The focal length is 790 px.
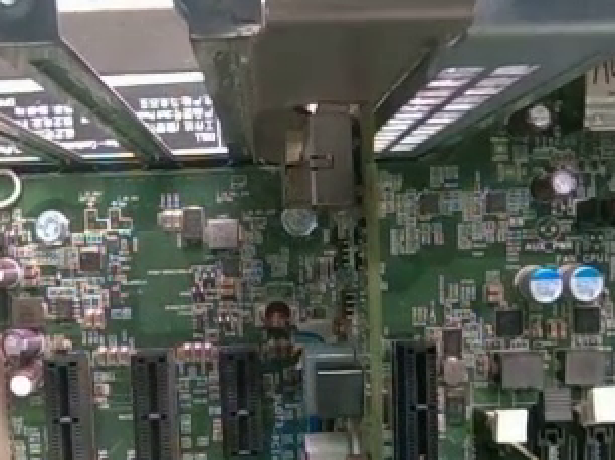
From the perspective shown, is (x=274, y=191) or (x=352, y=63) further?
(x=274, y=191)

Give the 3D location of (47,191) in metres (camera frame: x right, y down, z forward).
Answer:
(-0.061, -0.009, 0.185)

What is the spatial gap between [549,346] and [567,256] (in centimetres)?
2.2

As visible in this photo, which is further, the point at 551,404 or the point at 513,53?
the point at 551,404

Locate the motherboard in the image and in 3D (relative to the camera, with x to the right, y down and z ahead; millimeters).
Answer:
[131, 258], at (-42, 7, 186)

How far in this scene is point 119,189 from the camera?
18.6 centimetres

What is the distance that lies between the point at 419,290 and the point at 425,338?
0.038 ft

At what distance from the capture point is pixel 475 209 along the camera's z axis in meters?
0.191

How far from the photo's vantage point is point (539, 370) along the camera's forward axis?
0.612ft

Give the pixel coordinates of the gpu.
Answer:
[370, 392]

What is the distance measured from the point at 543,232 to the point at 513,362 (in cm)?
3.2

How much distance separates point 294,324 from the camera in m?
0.188

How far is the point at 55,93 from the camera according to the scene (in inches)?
4.14

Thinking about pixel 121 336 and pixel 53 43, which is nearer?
pixel 53 43

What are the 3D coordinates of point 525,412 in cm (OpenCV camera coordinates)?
(4.7, 4.0, 17.0)

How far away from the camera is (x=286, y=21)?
3.20 inches

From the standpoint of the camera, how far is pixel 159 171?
0.613ft

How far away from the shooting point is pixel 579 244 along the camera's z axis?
19.2 centimetres

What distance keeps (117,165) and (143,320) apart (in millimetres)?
37
